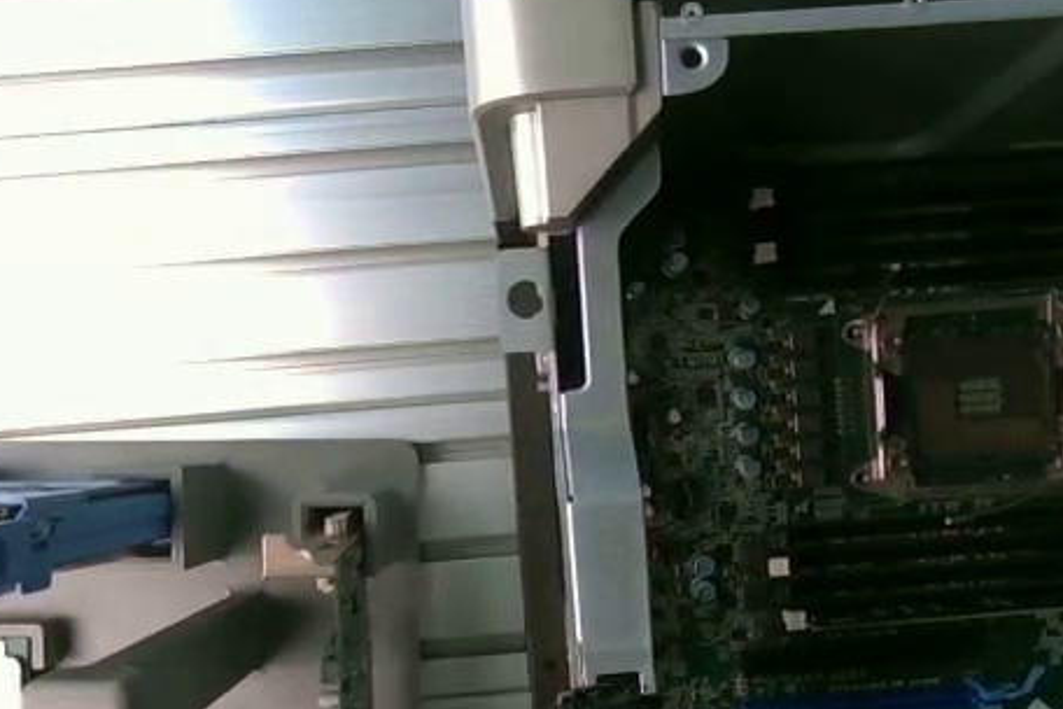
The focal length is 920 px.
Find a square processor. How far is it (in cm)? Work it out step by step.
Location: (973, 390)
Endpoints: (965, 301), (975, 487)
Apparent size = sqrt((975 - 965)**2 + (487 - 301)**2) = 186 px
Physical size ~ 7.2 cm
Distance from the camera = focal length * physical size / apparent size = 920 * 7.2 / 186 = 35.6 cm
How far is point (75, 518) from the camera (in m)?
0.261
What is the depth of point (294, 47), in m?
0.364
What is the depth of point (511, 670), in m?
0.374
